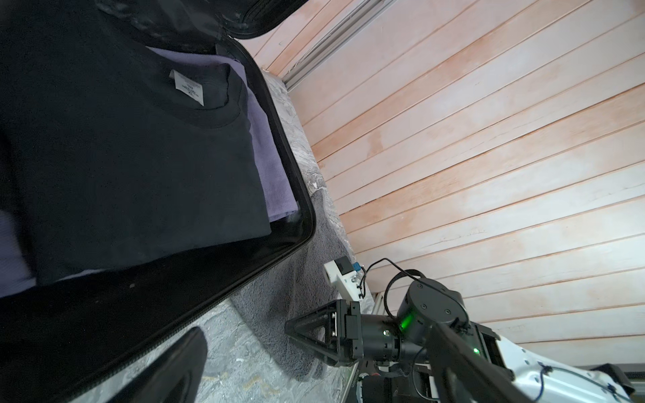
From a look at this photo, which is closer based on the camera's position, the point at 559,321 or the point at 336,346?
the point at 336,346

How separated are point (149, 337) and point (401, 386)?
436mm

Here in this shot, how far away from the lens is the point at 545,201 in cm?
54.7

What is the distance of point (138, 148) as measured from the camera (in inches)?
7.70

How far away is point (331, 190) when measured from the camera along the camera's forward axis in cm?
78.2

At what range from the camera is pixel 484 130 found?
571 mm

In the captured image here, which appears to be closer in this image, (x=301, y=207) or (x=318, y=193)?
(x=301, y=207)

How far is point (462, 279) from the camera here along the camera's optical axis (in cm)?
66.1

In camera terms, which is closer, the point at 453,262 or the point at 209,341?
the point at 209,341

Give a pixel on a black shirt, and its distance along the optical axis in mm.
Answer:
(139, 157), 195 mm

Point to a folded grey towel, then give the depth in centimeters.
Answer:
[290,285], 41.7 centimeters

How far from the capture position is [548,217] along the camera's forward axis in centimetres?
55.0

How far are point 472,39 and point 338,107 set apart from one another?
36.0 centimetres

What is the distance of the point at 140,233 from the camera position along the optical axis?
0.599 feet

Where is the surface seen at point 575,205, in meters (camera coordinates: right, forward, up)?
(0.604, 0.525, 0.006)

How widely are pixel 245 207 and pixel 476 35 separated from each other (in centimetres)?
66.1

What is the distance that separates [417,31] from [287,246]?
0.627m

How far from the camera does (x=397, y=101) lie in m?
0.640

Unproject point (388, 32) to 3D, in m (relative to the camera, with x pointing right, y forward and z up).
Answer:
(0.196, 0.612, 0.444)
